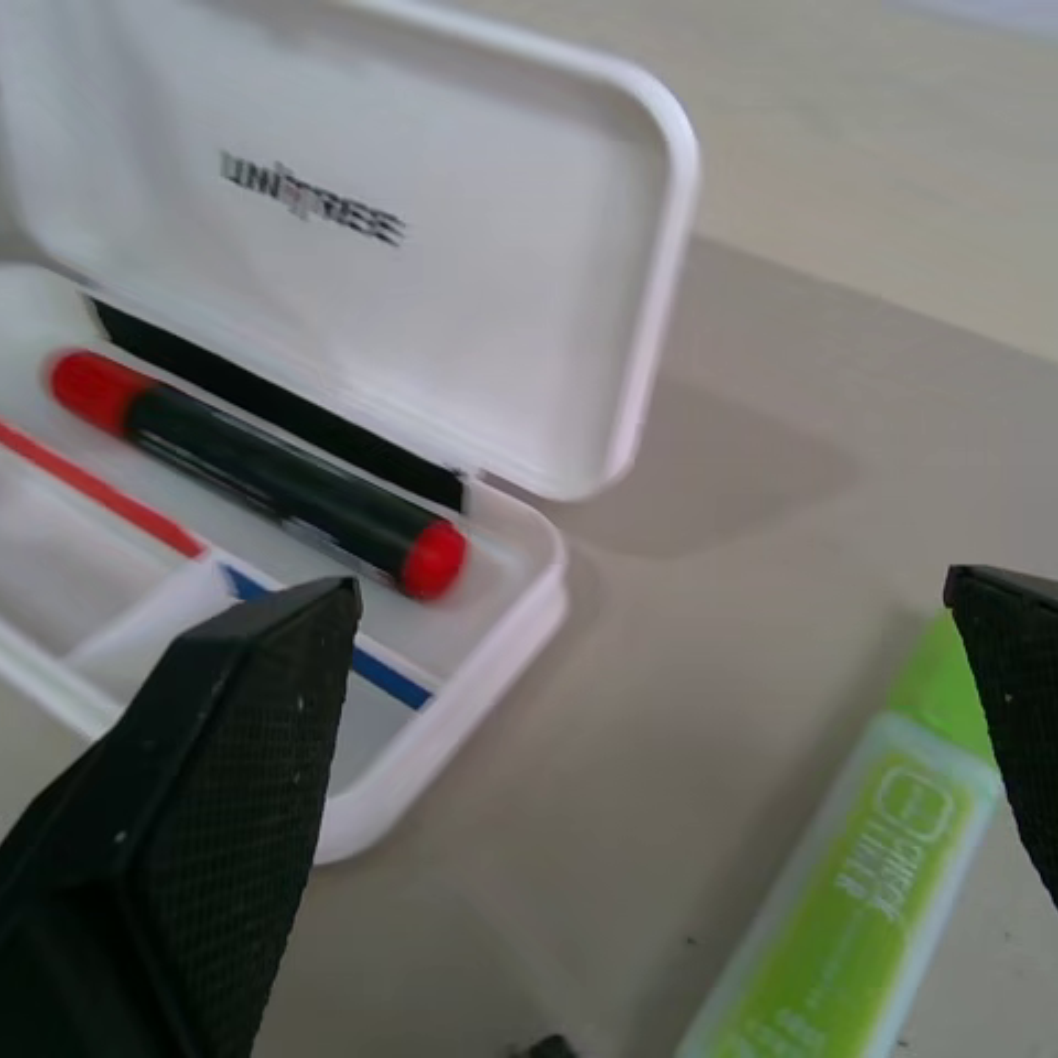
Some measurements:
Verify: width of the red marker > 3 centimeters? (yes/no)
Answer: No
How far are the red marker at 322,505 and the white hard-plastic pencil case at 210,155 from each other? Tell me briefly.
Answer: Roughly 8.6 centimeters in a straight line.
Give me the range from the camera to the white hard-plastic pencil case. Tell me briefly.
Answer: The camera is 19.6 centimeters from the white hard-plastic pencil case.
